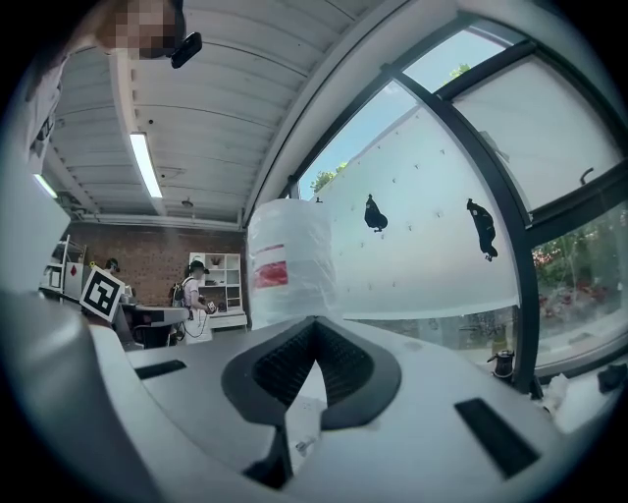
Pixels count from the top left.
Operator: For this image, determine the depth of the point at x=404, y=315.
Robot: 710 millimetres.
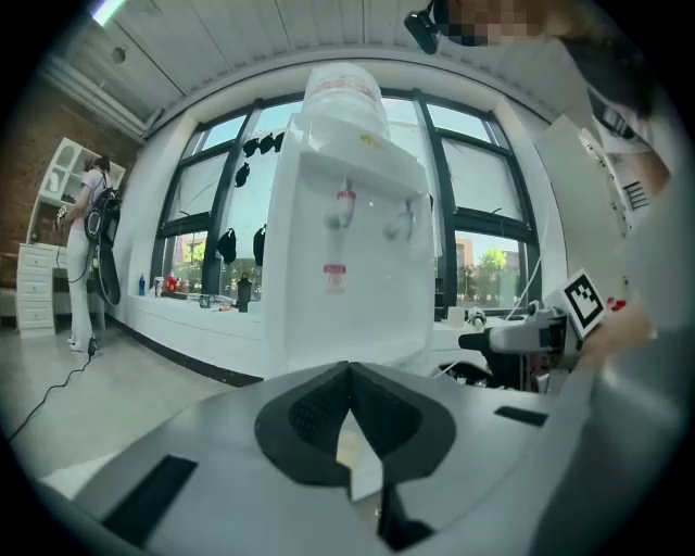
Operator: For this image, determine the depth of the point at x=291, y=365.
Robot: 188 millimetres.
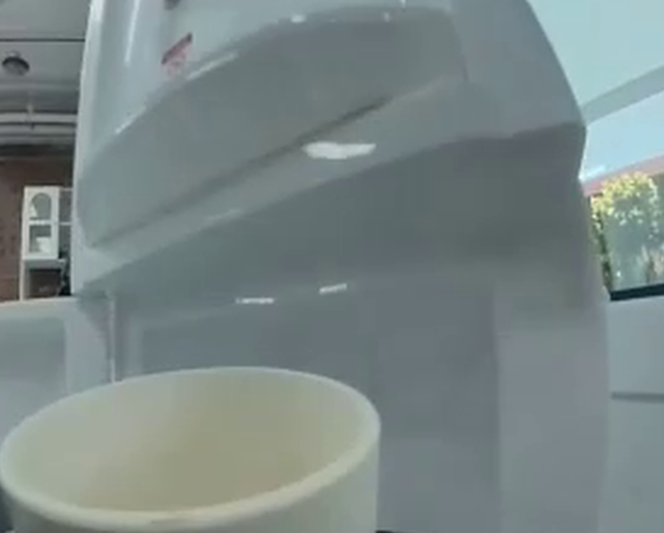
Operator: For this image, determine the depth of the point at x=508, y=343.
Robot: 151 millimetres.
